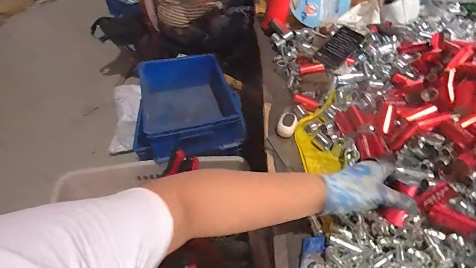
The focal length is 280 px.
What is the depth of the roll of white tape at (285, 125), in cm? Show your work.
Edge pixels: (292, 112), (281, 137)
Actual size ≈ 6.2 cm
Size in the image = √((292 - 281)² + (137 - 112)²) = 27 px
Depth = focal length · actual size / size in the image = 280 · 6.2 / 27 = 64.3 cm
